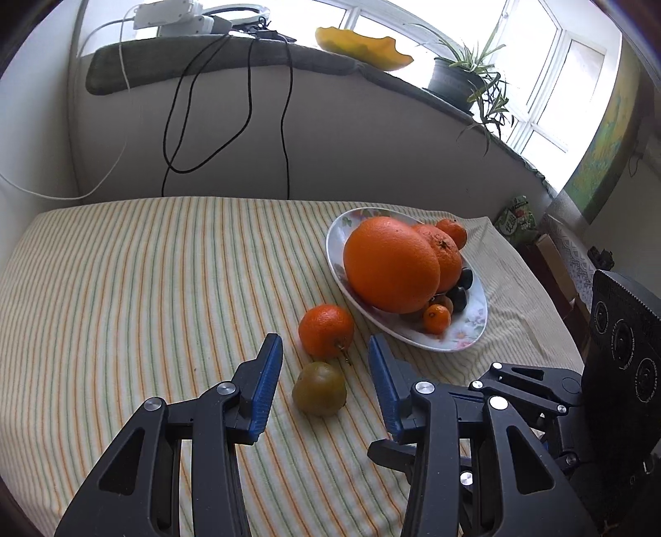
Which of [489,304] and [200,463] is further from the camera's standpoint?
[489,304]

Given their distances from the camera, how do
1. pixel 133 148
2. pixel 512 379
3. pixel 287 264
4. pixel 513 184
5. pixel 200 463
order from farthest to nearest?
pixel 513 184 → pixel 133 148 → pixel 287 264 → pixel 512 379 → pixel 200 463

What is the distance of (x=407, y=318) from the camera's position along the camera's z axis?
20.7 centimetres

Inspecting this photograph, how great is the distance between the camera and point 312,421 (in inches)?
5.53

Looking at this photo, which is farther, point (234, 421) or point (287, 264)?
point (287, 264)

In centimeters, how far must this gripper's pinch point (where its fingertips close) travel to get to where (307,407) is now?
4.5

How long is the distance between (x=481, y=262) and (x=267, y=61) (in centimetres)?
44.4

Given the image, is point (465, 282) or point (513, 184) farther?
point (513, 184)

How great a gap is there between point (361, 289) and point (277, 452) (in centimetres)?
12.2

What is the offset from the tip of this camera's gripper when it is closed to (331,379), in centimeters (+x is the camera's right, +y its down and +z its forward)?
(0.4, 2.6, 0.8)

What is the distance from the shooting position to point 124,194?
302mm

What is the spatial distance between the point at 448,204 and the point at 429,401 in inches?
26.84

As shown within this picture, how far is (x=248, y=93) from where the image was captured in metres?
0.284

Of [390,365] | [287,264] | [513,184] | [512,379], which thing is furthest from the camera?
[513,184]

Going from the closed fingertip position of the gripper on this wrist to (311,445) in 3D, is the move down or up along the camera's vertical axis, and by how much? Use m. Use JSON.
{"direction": "down", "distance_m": 0.069}

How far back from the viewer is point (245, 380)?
84mm

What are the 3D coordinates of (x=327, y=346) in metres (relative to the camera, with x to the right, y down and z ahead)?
(0.001, 0.046, 0.158)

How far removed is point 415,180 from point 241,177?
37.8 cm

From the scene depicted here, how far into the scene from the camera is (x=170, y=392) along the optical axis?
0.408ft

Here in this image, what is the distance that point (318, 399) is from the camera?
0.133m

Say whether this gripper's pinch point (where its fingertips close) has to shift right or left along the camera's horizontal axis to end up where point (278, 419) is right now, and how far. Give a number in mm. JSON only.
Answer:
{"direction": "left", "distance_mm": 29}

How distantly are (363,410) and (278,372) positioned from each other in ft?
0.288

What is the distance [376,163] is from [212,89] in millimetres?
331

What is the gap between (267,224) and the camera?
25.5 centimetres

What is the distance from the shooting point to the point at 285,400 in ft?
0.483

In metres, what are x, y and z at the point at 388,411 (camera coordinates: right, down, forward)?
(0.021, 0.046, 0.075)

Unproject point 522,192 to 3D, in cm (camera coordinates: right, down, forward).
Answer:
(72.6, -30.1, 69.2)
